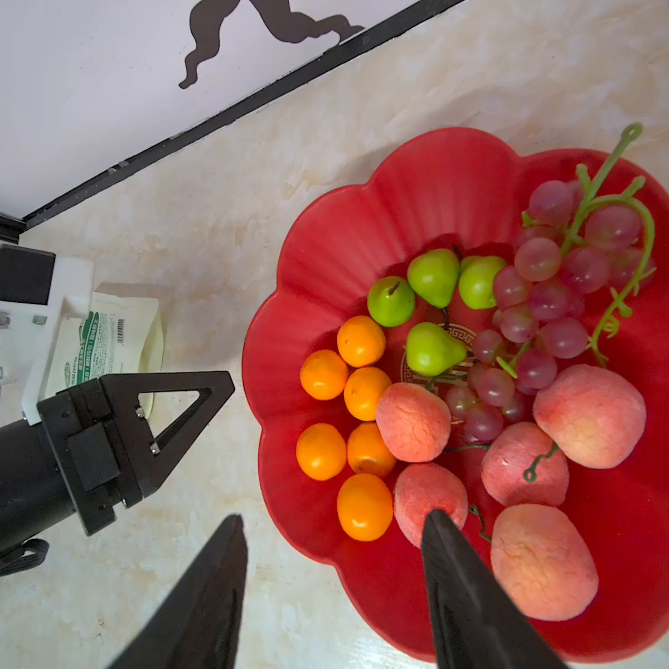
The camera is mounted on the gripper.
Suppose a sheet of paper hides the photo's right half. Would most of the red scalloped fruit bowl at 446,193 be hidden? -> Yes.
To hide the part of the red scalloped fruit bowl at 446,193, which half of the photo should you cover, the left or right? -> Right.
